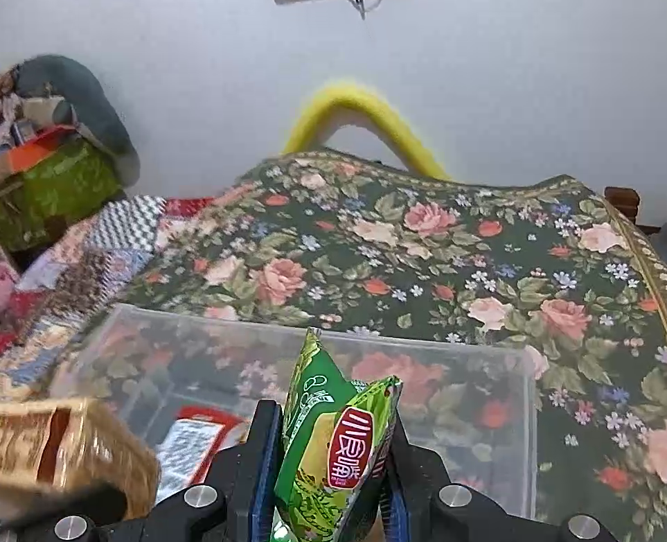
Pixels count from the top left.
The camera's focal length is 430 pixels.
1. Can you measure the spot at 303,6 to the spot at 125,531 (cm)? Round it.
Looks like 138 cm.
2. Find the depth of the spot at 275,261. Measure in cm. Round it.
It's roughly 42 cm from the lens.
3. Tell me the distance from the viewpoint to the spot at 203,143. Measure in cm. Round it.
About 149 cm.
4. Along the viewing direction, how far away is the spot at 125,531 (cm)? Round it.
Somewhere near 6 cm.
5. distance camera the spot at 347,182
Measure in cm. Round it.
Roughly 57 cm.
